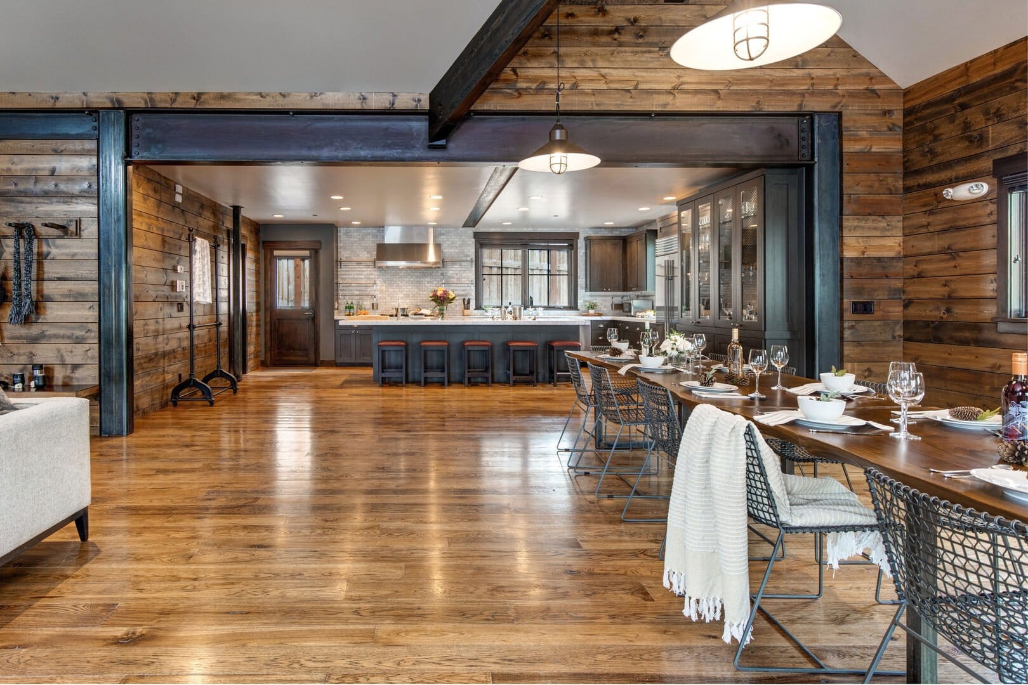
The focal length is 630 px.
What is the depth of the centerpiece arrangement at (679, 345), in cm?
393.6
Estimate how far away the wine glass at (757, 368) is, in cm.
292.2
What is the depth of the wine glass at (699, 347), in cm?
380.8
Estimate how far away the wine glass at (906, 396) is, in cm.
194.1
